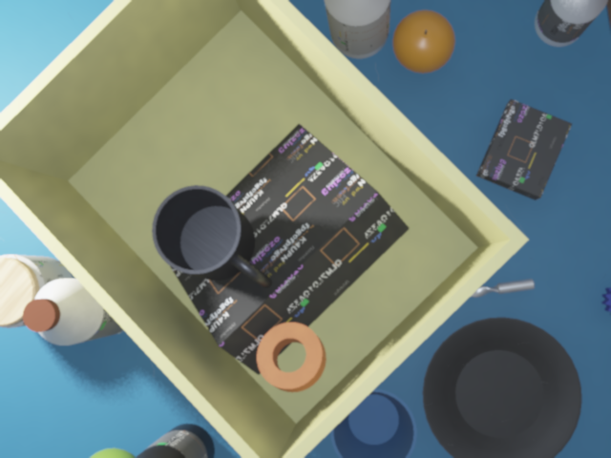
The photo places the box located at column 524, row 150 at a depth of 874 mm.
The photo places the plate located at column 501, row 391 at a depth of 888 mm.
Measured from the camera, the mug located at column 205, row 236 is 797 mm away.
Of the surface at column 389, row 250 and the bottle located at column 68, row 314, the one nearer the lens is the bottle located at column 68, row 314.
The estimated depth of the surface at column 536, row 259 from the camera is 897 mm.
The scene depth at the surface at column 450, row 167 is 691 mm.
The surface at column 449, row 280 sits 848 mm from the camera.
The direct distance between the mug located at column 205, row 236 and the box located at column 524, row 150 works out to 351 mm.
